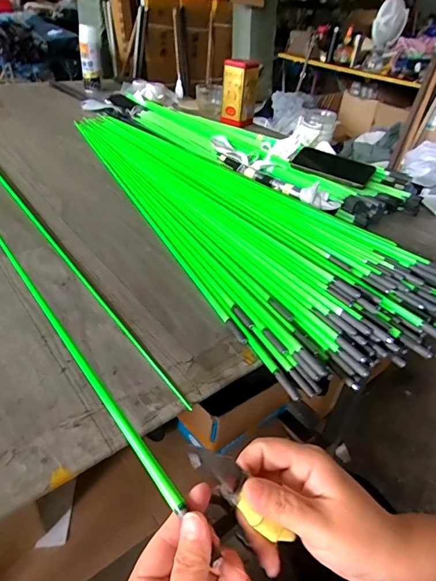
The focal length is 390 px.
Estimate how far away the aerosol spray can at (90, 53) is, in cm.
131.8
